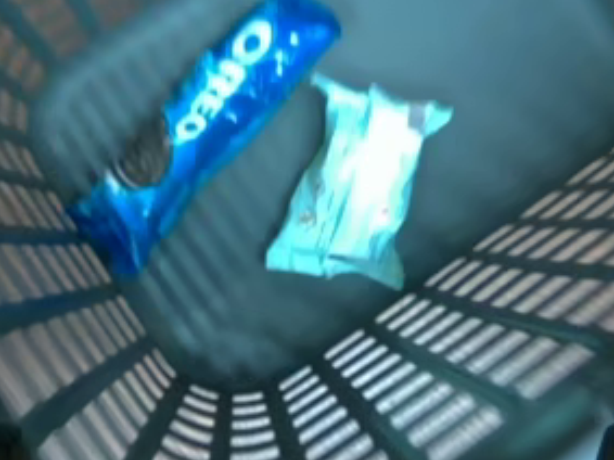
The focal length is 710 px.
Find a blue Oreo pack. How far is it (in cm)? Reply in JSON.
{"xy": [244, 79], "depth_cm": 40.3}
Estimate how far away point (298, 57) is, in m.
0.413
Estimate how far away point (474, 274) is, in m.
0.377
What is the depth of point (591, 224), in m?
0.340
